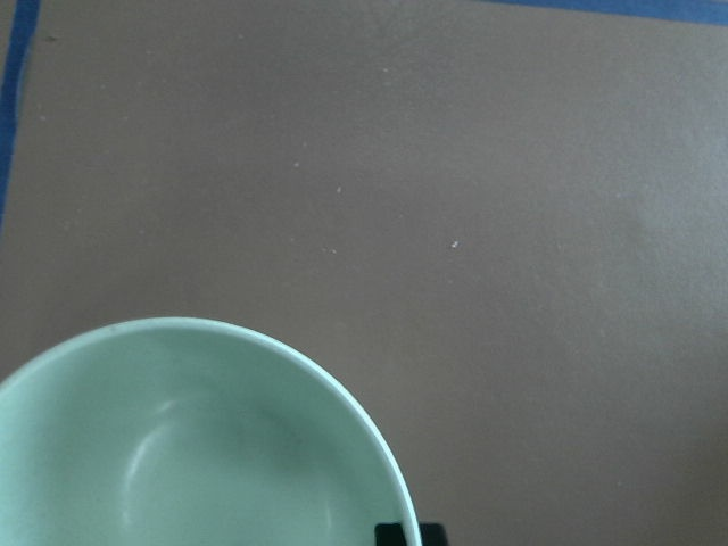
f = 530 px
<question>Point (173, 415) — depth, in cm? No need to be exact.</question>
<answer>18 cm from the camera.</answer>
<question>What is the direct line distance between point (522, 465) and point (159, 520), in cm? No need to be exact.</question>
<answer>~13 cm</answer>
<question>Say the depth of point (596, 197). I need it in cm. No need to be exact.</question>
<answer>20 cm or so.</answer>
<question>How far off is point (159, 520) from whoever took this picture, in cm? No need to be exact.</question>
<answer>That's 18 cm.</answer>
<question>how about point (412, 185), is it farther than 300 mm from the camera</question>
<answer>no</answer>
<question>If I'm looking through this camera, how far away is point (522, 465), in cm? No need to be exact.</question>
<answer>The camera is 19 cm from point (522, 465).</answer>
